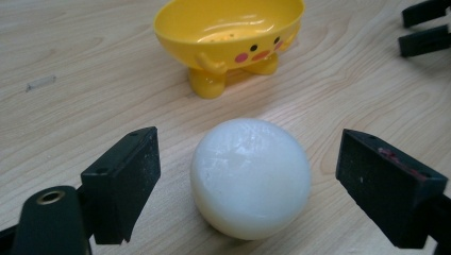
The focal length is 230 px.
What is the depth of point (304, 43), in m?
0.254
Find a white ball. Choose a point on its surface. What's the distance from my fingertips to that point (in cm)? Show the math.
Where the fingertips would meet: pixel (245, 143), depth ≈ 11.4 cm
White ball: pixel (250, 177), depth ≈ 11.3 cm
Ahead = object depth - fingertip depth = 11.3 - 11.4 = -0.1 cm
Right of the fingertips ≈ 0.3 cm
Down from the fingertips ≈ 1.7 cm
Distance = √(ahead² + right² + down²) = √((-0.1)² + 0.3² + 1.7²) = 1.7 cm
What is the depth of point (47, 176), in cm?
14.3
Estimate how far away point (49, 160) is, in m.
0.149
